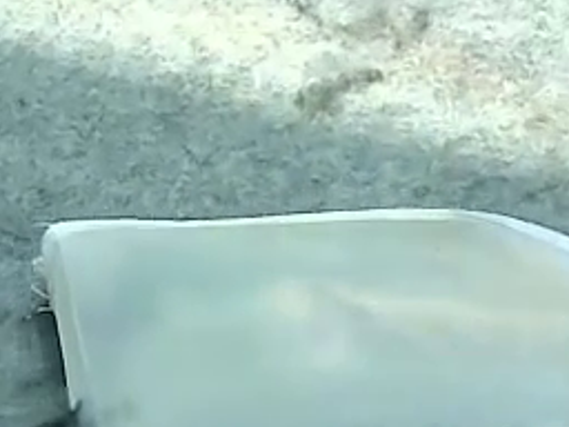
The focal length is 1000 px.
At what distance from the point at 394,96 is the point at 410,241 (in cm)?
6.9

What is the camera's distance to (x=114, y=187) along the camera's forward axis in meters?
0.32

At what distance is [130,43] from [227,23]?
0.115ft

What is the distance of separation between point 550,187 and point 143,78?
0.446 ft

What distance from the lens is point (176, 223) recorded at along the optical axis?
30.6 cm

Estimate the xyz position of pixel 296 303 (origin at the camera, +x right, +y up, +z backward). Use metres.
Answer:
(0.003, -0.023, -0.262)

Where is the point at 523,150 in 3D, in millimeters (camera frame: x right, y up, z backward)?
(74, 20, -335)

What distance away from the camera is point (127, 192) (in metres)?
0.32

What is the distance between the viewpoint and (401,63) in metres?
0.35

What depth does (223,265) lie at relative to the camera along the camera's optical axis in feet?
0.91

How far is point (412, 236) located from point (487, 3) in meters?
0.11

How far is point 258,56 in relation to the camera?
351mm

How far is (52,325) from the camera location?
11.78 inches

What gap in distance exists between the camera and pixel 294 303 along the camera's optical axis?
10.30 inches

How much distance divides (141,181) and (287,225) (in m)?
0.06

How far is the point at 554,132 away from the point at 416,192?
0.162 ft

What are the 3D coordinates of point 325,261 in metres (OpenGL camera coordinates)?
(0.011, -0.013, -0.279)

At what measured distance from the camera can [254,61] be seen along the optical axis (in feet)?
1.15
